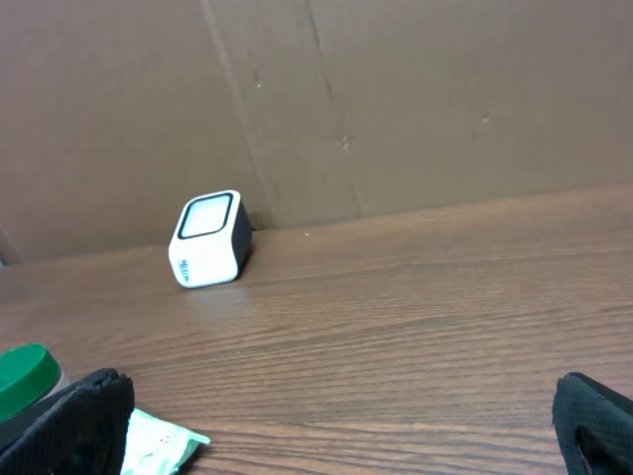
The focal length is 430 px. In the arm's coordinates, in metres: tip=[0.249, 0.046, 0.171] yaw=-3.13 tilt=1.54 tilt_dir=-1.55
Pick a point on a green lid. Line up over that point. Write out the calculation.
Green lid: at (13, 378)
Going straight down, the gripper lands: below the image
Offset right in the image ≈ -0.290 m
Offset up in the image ≈ 0.168 m
Image right, in the arm's axes = (cos(yaw), sin(yaw)) = (cos(-3.13), sin(-3.13)) = (-1.000, -0.012)
Image up, in the arm's axes = (-sin(yaw), cos(yaw)) = (0.012, -1.000)
Move = offset right · image right + offset up · image up = -0.290 · (-1.000, -0.012) + 0.168 · (0.012, -1.000) = (0.292, -0.165) m
New position = tip + move = (0.249, 0.046) + (0.292, -0.165) = (0.541, -0.119) m
Length of the move = √(0.292² + (-0.165)²) = 0.335 m
Lined up before the move (within 0.02 m)? 0.335 ≥ 0.02, so no
